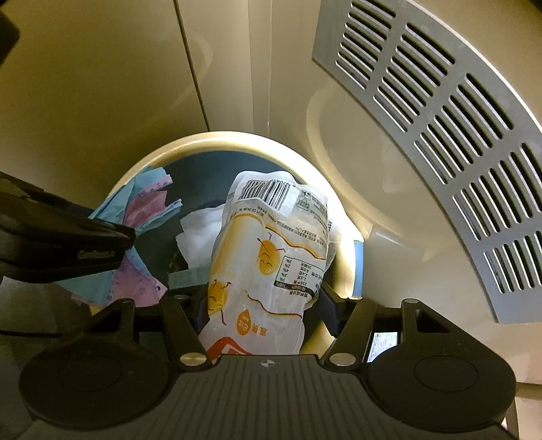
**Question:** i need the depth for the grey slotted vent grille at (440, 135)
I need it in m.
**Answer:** I'd estimate 0.093 metres.

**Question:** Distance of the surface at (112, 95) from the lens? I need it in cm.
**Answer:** 18.4 centimetres or so.

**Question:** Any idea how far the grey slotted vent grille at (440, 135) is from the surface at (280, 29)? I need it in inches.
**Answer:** I'd say 6.2 inches.

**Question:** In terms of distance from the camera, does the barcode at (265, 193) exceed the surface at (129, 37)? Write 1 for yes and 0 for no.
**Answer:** 0

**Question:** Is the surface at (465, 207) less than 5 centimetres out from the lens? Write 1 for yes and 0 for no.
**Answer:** 0

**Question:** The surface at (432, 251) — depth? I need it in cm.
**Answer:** The depth is 13.7 centimetres.

